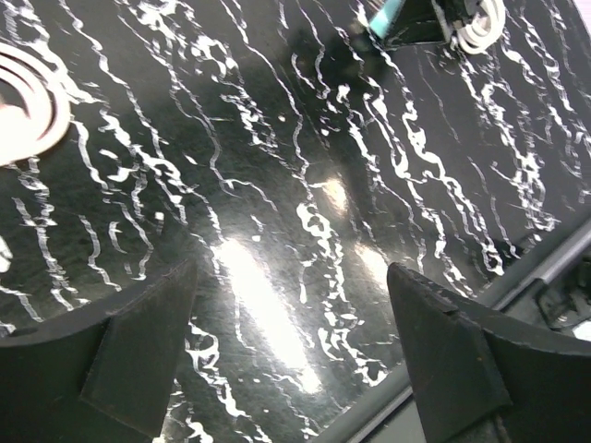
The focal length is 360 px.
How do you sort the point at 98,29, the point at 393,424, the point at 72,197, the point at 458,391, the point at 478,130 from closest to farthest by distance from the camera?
1. the point at 458,391
2. the point at 72,197
3. the point at 98,29
4. the point at 393,424
5. the point at 478,130

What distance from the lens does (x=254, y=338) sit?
1.107 feet

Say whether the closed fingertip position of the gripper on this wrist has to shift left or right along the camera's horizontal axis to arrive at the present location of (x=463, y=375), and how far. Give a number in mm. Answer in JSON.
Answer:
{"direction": "right", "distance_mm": 42}

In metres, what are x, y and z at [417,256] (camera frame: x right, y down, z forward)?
(0.138, 0.036, 0.409)

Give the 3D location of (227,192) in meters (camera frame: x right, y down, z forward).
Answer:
(-0.066, -0.031, 0.343)

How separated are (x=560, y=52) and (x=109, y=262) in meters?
0.665

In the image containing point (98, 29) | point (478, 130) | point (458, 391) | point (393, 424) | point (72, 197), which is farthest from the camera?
point (478, 130)

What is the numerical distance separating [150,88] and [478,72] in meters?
0.408

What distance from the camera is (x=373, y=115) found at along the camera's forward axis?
408mm

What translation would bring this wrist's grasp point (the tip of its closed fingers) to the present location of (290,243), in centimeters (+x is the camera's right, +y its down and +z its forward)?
(-0.5, -0.1, 21.0)

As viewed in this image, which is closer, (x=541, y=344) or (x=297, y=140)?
(x=541, y=344)

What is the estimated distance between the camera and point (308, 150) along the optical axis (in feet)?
1.234

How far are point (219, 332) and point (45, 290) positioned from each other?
14.5 centimetres

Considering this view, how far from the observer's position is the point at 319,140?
0.381 meters

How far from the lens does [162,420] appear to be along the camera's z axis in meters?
0.115

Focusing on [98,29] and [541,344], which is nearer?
[541,344]

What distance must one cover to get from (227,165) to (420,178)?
22.5 centimetres

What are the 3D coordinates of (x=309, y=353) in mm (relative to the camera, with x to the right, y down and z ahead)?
(13, 127, 354)

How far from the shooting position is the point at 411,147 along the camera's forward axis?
421 millimetres

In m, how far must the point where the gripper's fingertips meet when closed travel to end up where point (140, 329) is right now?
0.066

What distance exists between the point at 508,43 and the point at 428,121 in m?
0.195

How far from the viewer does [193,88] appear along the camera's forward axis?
342mm

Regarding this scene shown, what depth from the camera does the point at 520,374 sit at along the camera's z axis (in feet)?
0.209

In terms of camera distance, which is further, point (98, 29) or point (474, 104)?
point (474, 104)

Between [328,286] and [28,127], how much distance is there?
0.970ft

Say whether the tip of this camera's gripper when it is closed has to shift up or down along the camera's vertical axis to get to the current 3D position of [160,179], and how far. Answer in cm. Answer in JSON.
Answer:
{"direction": "up", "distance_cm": 6.0}

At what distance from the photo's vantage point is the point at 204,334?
32.3 centimetres
